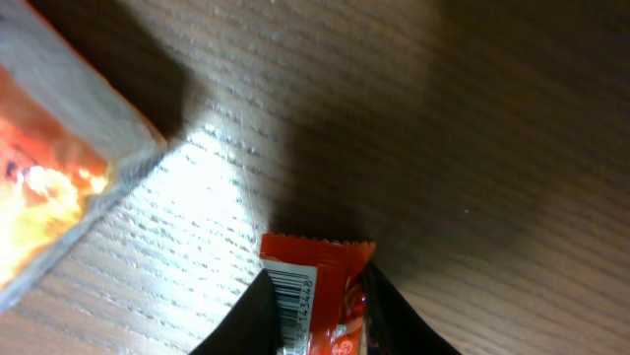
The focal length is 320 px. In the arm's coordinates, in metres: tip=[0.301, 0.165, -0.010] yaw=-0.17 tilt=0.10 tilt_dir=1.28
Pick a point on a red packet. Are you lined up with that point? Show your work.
Red packet: pixel (313, 267)
Where the gripper would land: (311, 293)
Offset right in the picture ≈ 0.001 m
Offset up in the picture ≈ 0.014 m
Picture right, in the arm's axes = (cos(yaw), sin(yaw)) = (cos(-0.17), sin(-0.17)) = (0.986, -0.169)
Picture up, in the arm's axes = (-sin(yaw), cos(yaw)) = (0.169, 0.986)
Move = offset right * picture right + offset up * picture up = 0.001 * (0.986, -0.169) + 0.014 * (0.169, 0.986) = (0.003, 0.014) m
Goal = tip + move = (0.301, 0.165) + (0.003, 0.014) = (0.304, 0.179) m
Distance to move = sqrt(0.003^2 + 0.014^2) = 0.014 m
Lined up (within 0.02 m)? 0.014 < 0.02, so yes
